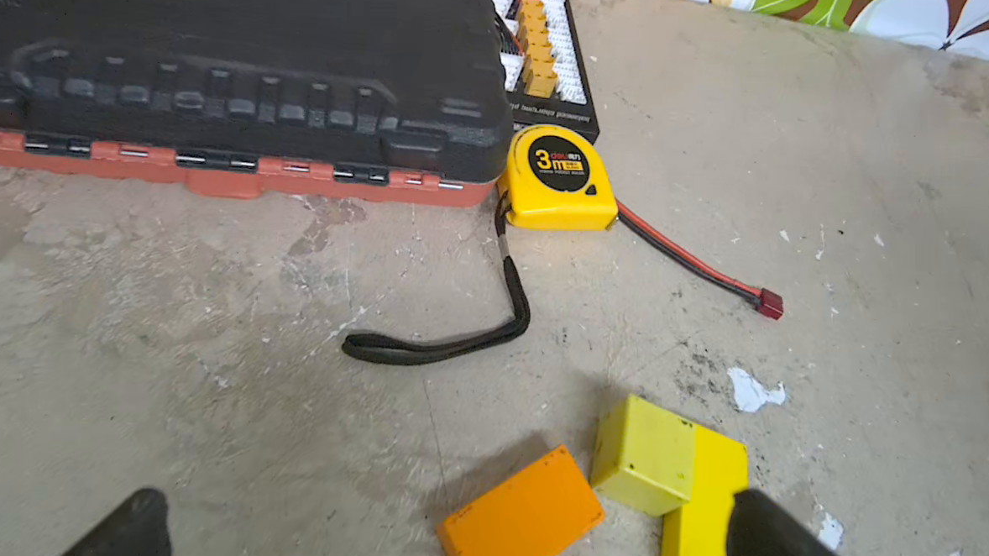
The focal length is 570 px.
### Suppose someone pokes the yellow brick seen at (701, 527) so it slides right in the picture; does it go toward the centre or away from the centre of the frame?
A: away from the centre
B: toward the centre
A

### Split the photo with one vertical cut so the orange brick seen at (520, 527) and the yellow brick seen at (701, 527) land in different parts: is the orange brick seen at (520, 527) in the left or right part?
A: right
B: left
B

